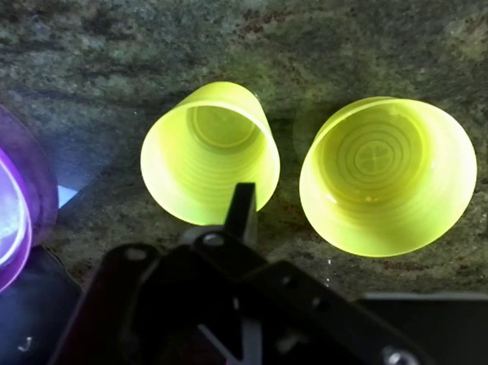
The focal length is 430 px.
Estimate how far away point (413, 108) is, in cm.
30.9
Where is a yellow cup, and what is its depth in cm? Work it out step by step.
Pixel: (387, 175)
Opposite edges: (377, 257), (398, 98)
Apparent size = sqrt((398 - 377)^2 + (257 - 98)^2) = 160 px
True size: about 11.8 cm
Depth = focal length * true size / apparent size = 430 * 11.8 / 160 = 31.7 cm
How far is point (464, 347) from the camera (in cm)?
8.2
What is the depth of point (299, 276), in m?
0.093
